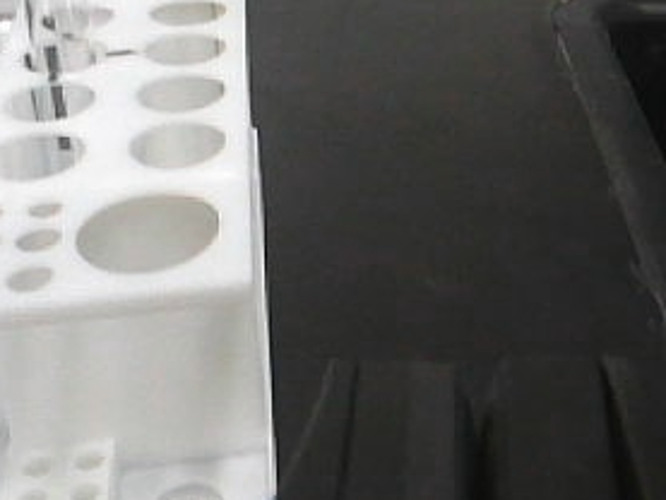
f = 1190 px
The nearer to the camera, of the rack at pixel <102, 289> and the spot at <542, 383>, is the spot at <542, 383>.
The distance from the spot at <373, 37> to the rack at pixel <102, 289> is 0.359 m.
The depth of the spot at <308, 111> is 0.529 m.
Relative to the camera, the spot at <193, 417> sits at a depth of 0.320 m.
Relative to the camera, the spot at <647, 469> sits at a depth of 0.095 m.
In camera coordinates, the spot at <628, 337> has a depth of 0.386 m.
The spot at <373, 37> appears at a camera distance of 0.594 m.
